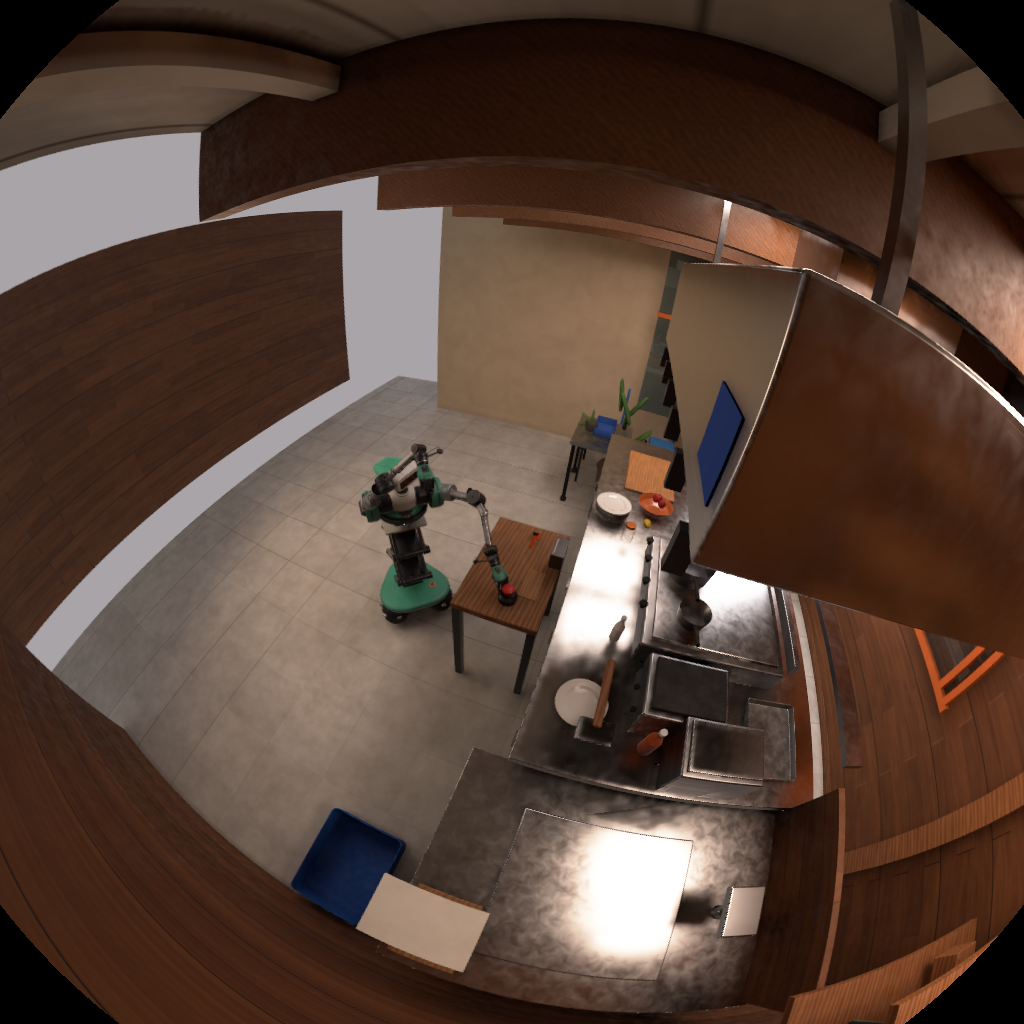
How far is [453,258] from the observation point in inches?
171.20

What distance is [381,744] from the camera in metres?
2.109

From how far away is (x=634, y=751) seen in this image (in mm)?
1368

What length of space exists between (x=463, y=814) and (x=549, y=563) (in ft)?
4.669

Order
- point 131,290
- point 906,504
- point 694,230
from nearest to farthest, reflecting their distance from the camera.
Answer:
point 906,504 → point 694,230 → point 131,290

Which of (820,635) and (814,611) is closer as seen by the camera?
(820,635)

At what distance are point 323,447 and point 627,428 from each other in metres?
3.856

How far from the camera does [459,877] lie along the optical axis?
1.002 meters

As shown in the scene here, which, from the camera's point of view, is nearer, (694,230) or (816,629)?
(694,230)

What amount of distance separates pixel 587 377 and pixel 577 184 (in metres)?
3.482

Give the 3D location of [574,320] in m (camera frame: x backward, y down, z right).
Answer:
(-4.419, -2.393, 0.781)

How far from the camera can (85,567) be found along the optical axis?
2459 mm

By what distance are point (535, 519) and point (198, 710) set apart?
3555mm

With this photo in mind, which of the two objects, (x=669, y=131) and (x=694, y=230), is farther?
(x=694, y=230)

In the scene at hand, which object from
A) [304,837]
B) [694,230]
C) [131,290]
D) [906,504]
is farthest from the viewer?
[131,290]

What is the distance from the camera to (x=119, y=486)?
283.4 centimetres

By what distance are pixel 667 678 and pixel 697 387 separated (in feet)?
3.879

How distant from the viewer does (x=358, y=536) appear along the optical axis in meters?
3.552

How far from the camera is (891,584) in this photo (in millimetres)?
398

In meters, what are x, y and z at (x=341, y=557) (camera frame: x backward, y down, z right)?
(-3.322, 0.418, -1.565)

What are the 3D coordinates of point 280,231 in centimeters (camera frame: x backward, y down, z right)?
(-378.5, -395.5, -326.4)

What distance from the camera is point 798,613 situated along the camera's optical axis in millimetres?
3181

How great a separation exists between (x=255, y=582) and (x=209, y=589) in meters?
0.511
